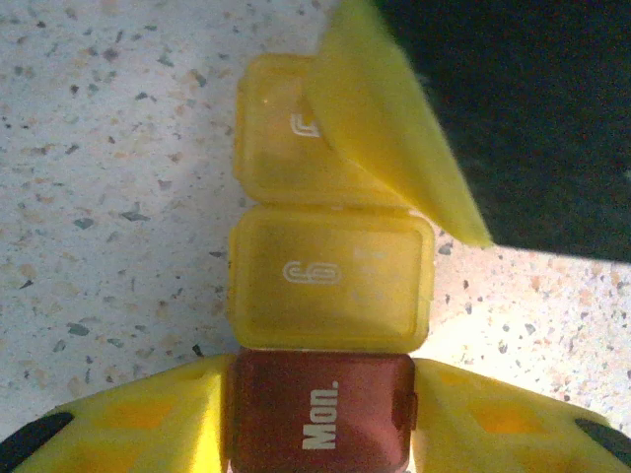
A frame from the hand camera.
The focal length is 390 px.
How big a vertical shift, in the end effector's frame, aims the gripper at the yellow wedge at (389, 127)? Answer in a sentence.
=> To line the gripper up with the yellow wedge at (389, 127) in its own frame, it must move 6.3 centimetres up.
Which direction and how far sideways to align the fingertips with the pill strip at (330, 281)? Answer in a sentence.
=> The left-right offset of the pill strip at (330, 281) with respect to the end effector is 0.2 centimetres right.
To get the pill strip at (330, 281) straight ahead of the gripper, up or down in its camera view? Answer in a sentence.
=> To aim directly at the pill strip at (330, 281), the end effector must shift, in its own camera frame, up.
